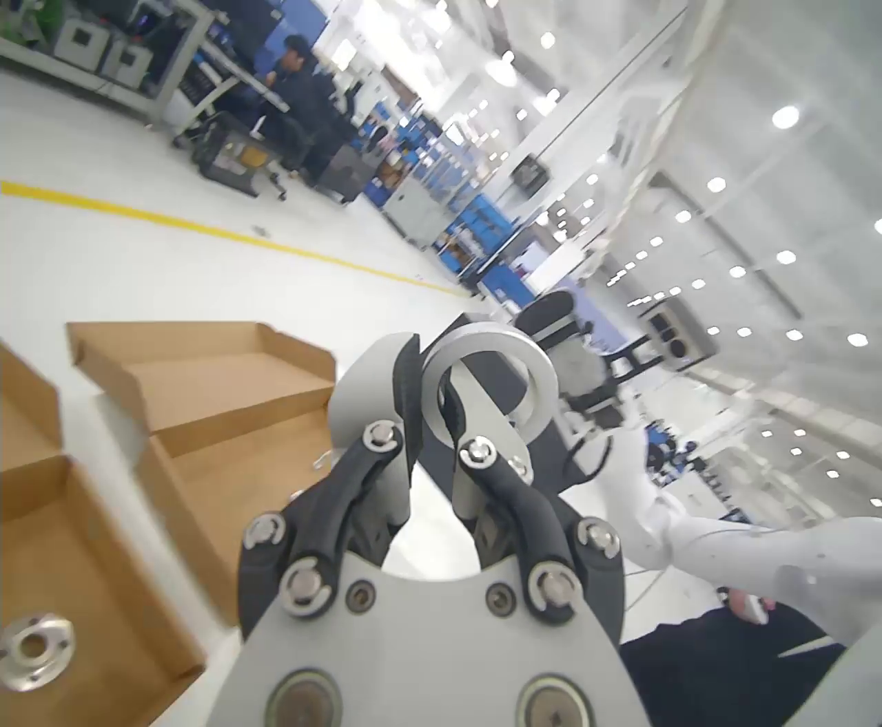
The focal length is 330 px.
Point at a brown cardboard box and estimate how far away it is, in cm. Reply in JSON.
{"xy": [231, 402], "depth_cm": 44.1}
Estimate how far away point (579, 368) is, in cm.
32.0
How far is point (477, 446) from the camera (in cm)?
9.0
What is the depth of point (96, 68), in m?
1.768
